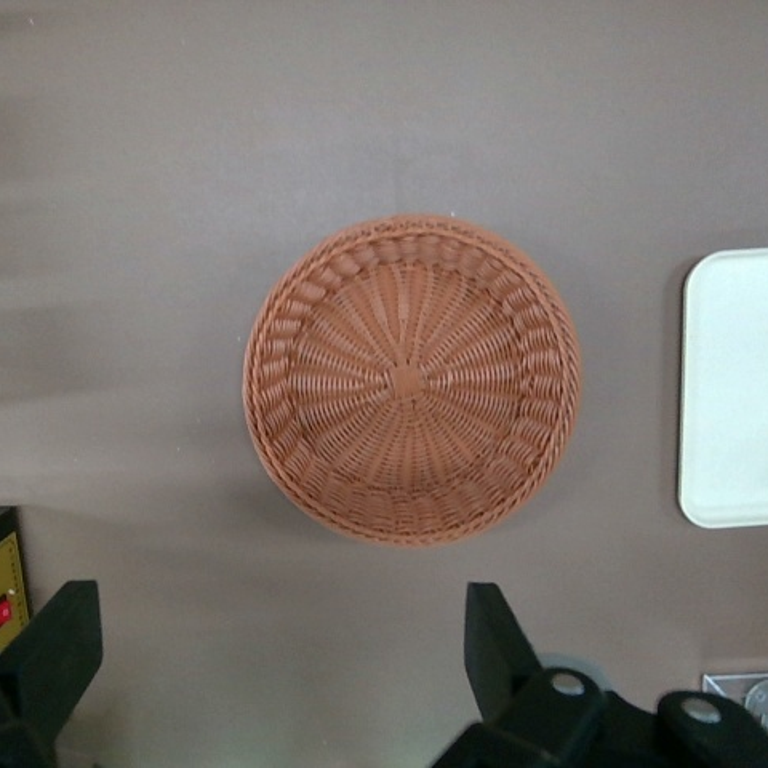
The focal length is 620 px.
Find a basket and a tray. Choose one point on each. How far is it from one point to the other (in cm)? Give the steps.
Basket: pixel (408, 381), depth ≈ 57.9 cm
Tray: pixel (762, 386), depth ≈ 58.7 cm
Offset across the image ≈ 33.9 cm
Depth offset = 58.7 - 57.9 = 0.8 cm
Distance = √(offset across the image² + depth offset²) = √(33.9² + 0.8²) = 33.9 cm
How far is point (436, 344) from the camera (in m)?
0.572
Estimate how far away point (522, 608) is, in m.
0.633
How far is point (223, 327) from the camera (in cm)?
58.8
